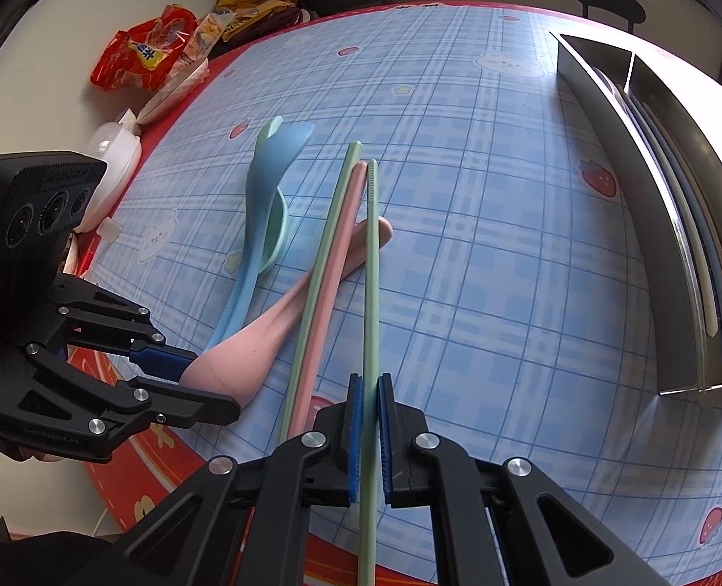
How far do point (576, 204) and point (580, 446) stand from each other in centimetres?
12.5

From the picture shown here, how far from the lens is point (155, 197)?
0.940 feet

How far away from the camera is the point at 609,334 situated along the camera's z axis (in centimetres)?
10.3

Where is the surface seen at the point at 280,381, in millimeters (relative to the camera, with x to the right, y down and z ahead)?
(-42, 46, 149)

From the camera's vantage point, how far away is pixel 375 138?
0.19 meters

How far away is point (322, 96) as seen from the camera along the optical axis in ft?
0.79

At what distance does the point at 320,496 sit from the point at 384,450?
24mm

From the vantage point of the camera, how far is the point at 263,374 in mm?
142

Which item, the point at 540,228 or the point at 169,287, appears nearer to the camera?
the point at 540,228

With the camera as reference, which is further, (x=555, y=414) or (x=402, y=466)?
(x=555, y=414)

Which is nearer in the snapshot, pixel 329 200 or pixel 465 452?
pixel 465 452

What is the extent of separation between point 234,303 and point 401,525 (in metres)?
0.14

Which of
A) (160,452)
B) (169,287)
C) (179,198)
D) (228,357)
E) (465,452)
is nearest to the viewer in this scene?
(465,452)

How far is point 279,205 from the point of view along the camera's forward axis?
17.3 cm

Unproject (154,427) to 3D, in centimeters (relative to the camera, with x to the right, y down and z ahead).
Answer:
(-15.5, 9.8, 16.8)

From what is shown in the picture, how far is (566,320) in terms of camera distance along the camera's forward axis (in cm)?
11.4

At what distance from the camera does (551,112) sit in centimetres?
15.7

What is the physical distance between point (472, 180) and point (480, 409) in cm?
12.3

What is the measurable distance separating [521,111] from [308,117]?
175mm

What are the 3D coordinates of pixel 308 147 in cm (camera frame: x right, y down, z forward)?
(-4.1, -11.4, 21.3)

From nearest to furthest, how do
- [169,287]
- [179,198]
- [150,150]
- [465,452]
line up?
[465,452], [169,287], [179,198], [150,150]

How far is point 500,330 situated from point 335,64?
32.3 cm

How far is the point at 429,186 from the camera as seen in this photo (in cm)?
16.3
